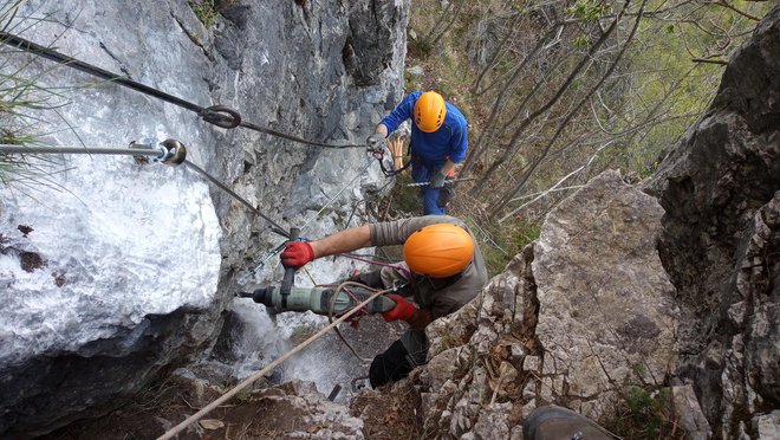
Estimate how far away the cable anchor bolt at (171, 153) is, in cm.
231.6
